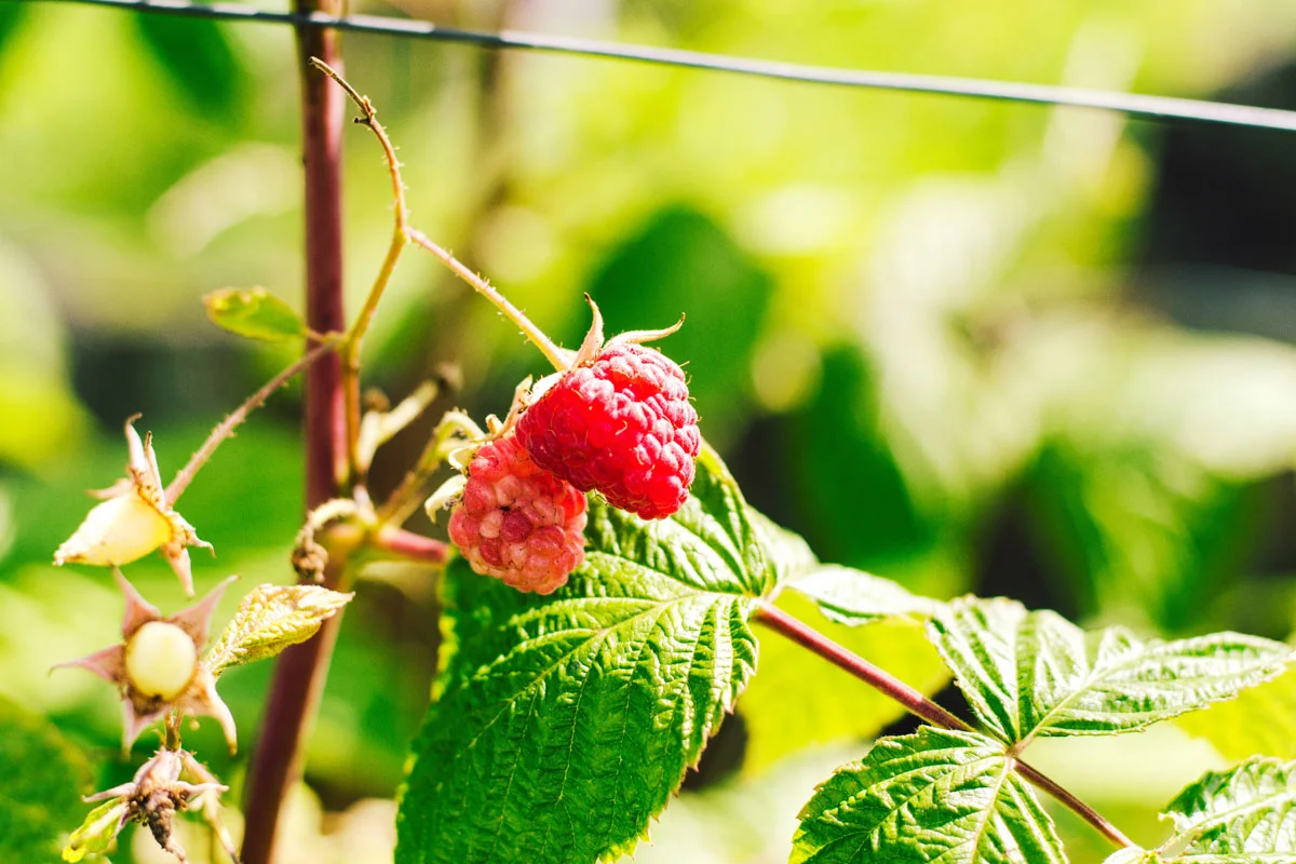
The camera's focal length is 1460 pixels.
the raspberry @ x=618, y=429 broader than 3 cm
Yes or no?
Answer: No
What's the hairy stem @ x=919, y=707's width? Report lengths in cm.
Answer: 0.2 cm
